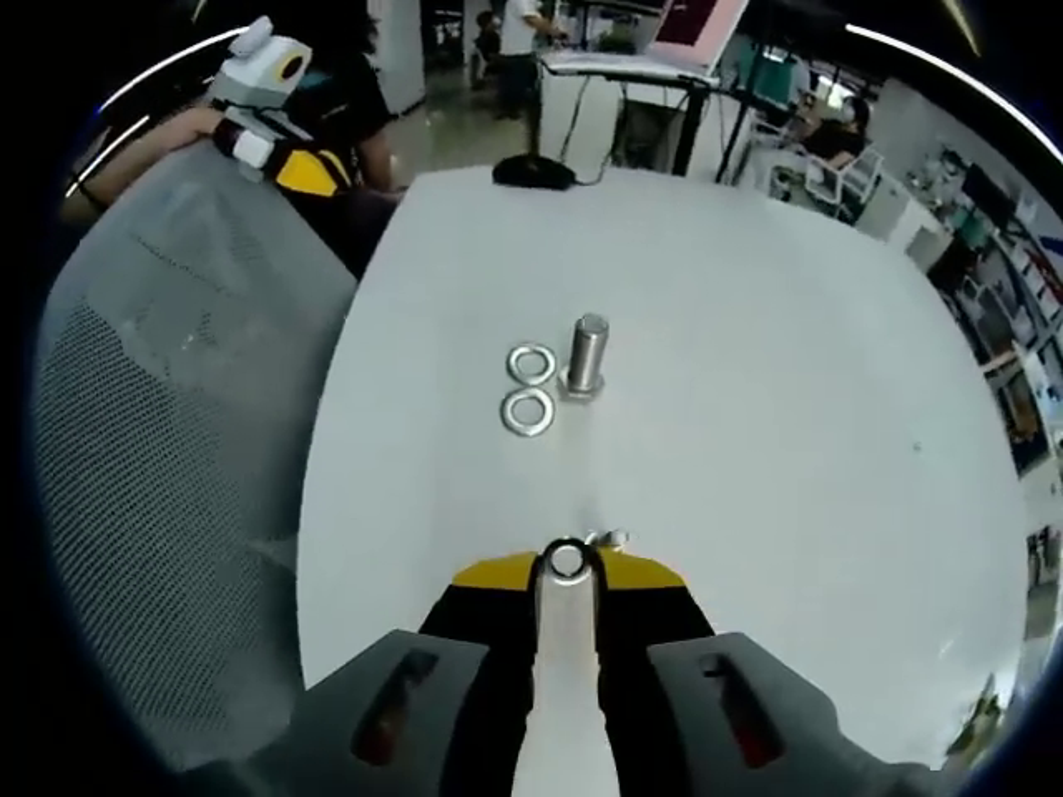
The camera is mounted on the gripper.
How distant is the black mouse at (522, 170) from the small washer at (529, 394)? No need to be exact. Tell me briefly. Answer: Roughly 32 centimetres.
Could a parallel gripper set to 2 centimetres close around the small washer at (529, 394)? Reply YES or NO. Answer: NO.
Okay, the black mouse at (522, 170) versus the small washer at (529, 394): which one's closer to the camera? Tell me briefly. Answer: The small washer is nearer the lens.
